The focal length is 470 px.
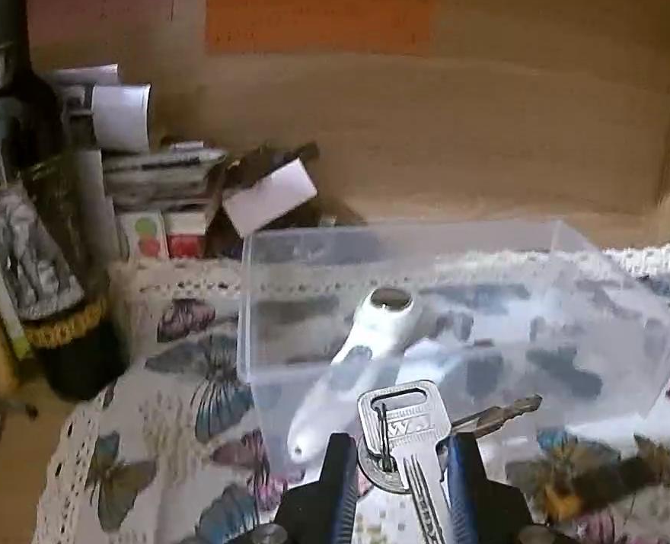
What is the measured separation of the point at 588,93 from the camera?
16.83 inches

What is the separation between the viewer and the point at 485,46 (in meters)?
0.400

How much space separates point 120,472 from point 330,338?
0.176 metres

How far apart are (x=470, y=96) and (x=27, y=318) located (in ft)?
1.370

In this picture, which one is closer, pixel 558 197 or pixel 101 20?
pixel 101 20

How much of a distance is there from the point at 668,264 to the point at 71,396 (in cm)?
58.5

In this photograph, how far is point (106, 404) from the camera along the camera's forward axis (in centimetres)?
27.3

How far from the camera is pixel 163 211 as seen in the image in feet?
1.069

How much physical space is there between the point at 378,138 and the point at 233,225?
6.38 inches

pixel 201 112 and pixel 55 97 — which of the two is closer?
pixel 55 97

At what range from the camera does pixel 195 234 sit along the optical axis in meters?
0.340

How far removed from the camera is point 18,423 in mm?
268

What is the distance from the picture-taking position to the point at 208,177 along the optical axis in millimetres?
323

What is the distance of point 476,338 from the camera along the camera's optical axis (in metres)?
0.340

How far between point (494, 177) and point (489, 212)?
0.040 m

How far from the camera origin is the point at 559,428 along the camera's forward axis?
25.0cm

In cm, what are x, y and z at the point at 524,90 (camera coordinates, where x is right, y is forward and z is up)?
(18.4, 42.3, 19.1)

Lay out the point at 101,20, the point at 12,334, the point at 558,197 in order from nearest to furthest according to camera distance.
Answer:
the point at 12,334
the point at 101,20
the point at 558,197

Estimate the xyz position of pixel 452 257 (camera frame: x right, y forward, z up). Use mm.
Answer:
(100, 391, 13)

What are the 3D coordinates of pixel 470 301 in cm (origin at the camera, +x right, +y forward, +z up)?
(11.5, 38.4, -2.4)

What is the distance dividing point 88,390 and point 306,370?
18.8cm

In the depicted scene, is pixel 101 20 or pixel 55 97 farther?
pixel 101 20

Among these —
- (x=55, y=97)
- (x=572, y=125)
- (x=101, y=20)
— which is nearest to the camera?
(x=55, y=97)
